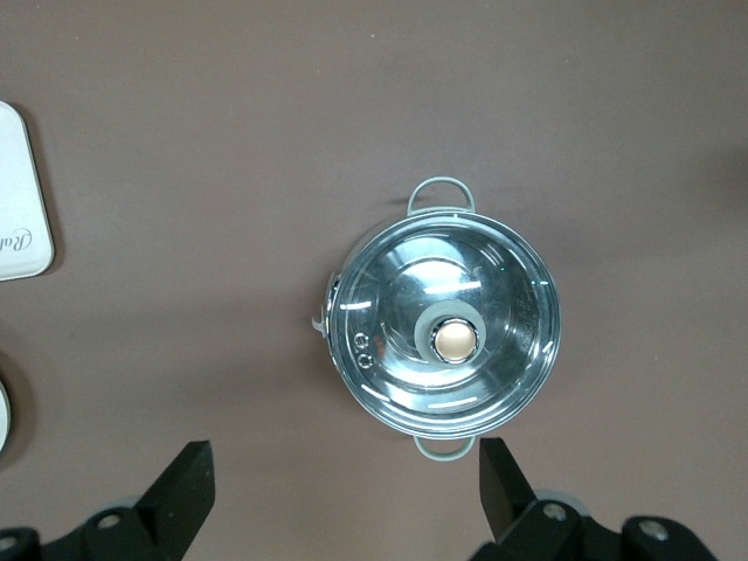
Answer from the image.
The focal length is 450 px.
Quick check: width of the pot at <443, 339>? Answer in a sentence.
The breadth of the pot at <443, 339> is about 9.4 inches.

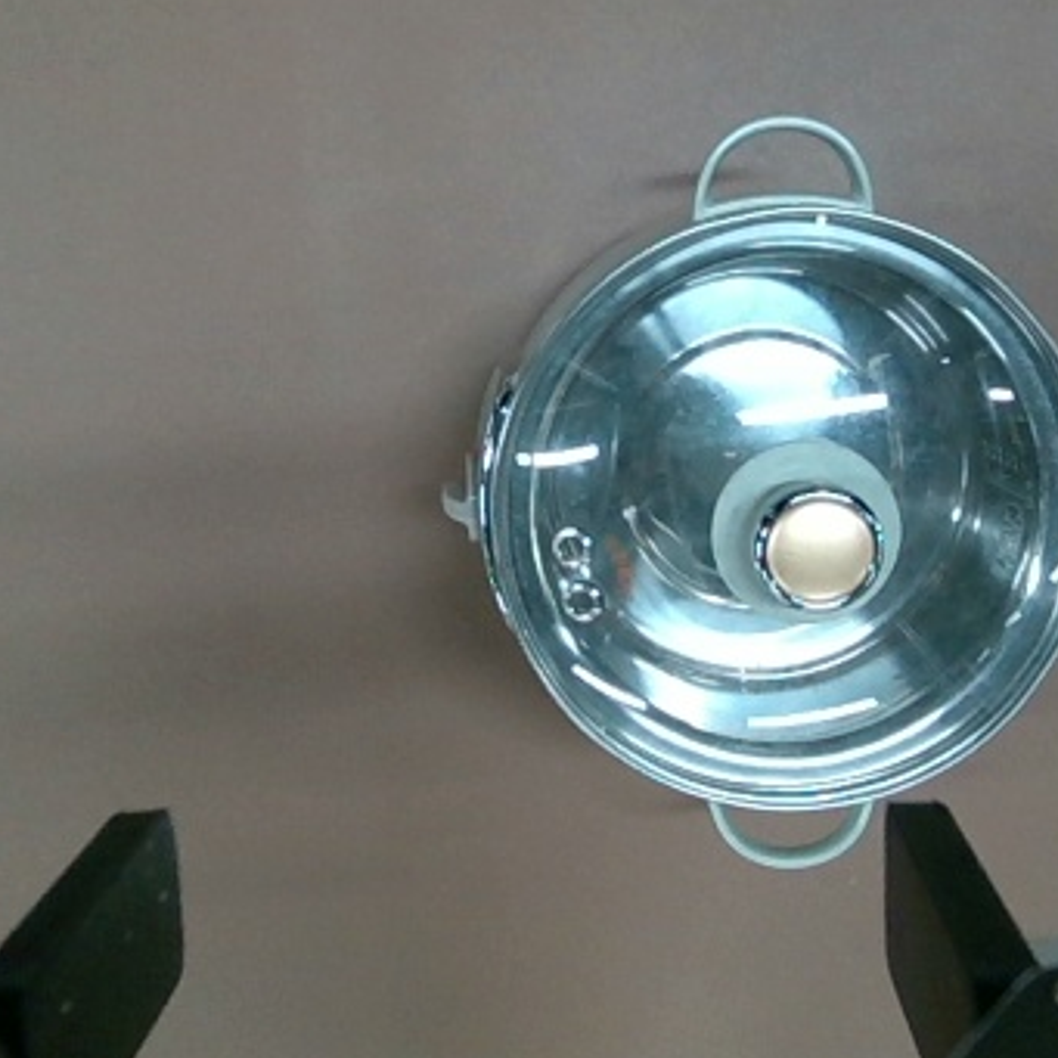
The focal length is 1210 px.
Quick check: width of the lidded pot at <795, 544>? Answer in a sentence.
The breadth of the lidded pot at <795, 544> is about 9.4 inches.

